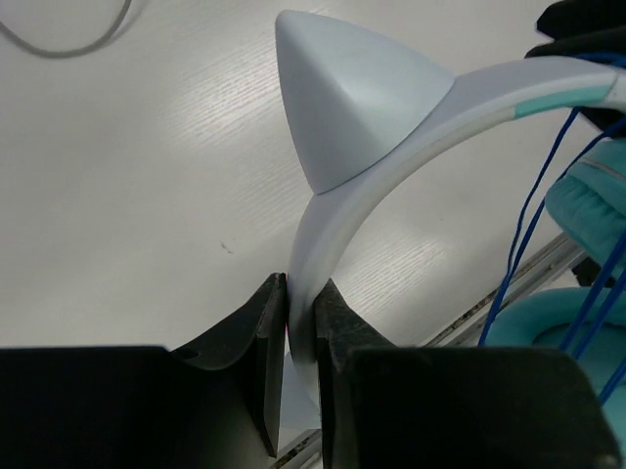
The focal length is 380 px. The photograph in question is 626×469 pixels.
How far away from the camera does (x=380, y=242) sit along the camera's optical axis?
373 mm

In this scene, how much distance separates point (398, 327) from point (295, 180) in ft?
0.582

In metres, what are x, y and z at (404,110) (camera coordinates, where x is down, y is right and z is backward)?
(-0.032, 0.022, -0.093)

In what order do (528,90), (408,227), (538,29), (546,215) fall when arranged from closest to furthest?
(528,90)
(538,29)
(408,227)
(546,215)

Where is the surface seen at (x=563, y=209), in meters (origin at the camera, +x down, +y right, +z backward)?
(-0.011, 0.087, -0.133)

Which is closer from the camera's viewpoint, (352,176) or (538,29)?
(352,176)

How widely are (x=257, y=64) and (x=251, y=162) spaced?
0.285ft

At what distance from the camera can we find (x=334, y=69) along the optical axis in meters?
0.093

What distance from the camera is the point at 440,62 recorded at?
37.9cm

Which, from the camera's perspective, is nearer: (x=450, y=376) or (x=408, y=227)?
(x=450, y=376)

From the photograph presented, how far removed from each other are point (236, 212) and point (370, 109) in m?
0.262

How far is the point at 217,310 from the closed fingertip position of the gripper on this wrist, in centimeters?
21.3

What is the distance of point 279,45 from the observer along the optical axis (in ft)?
0.328

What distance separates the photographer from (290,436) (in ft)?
1.188

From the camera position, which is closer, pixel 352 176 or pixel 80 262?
pixel 352 176

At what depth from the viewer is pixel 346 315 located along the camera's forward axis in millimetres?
101

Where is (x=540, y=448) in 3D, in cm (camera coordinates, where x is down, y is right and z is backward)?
(1.6, 1.7, -2.9)

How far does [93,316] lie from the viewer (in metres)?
0.317

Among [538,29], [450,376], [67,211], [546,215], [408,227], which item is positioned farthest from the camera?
[546,215]

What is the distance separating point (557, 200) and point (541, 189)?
0.321 metres

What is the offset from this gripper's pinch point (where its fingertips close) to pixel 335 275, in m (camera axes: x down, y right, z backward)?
(0.017, 0.024, -0.214)

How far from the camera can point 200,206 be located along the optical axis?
333 mm

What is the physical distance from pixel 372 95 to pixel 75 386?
0.084 m

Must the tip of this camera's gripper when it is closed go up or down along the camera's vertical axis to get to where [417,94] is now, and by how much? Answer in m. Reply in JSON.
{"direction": "up", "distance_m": 0.052}

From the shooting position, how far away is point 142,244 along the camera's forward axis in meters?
0.323

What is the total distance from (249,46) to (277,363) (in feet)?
1.017

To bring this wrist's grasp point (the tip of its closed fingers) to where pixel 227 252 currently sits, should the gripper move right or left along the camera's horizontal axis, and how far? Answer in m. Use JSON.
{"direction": "left", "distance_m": 0.073}
